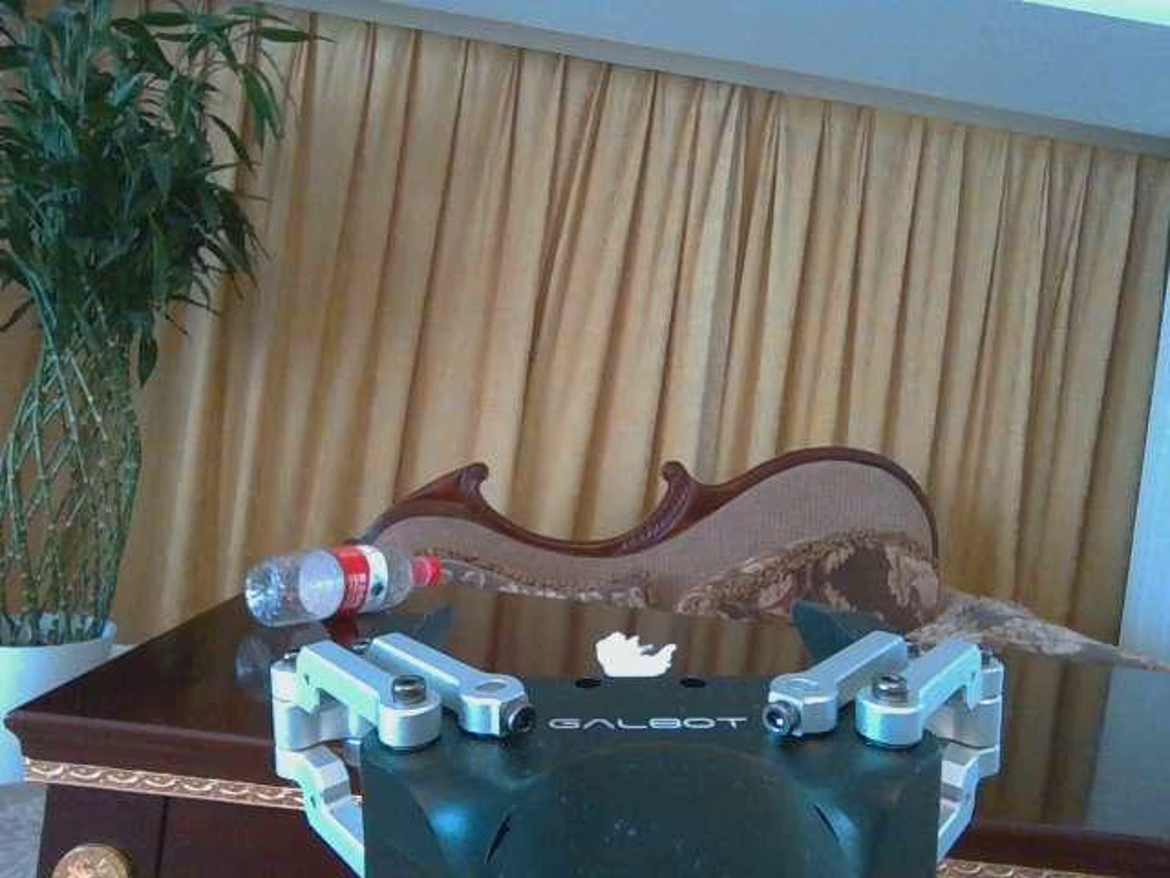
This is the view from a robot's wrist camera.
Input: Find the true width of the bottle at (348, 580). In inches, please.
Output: Somewhere near 2.4 inches.
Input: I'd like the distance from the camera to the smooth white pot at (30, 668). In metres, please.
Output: Looks like 1.713 metres.
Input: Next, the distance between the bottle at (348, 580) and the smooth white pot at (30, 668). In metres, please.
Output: Around 1.596 metres, point to point.
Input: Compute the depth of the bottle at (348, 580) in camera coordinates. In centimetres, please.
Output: Looks like 65.4 centimetres.
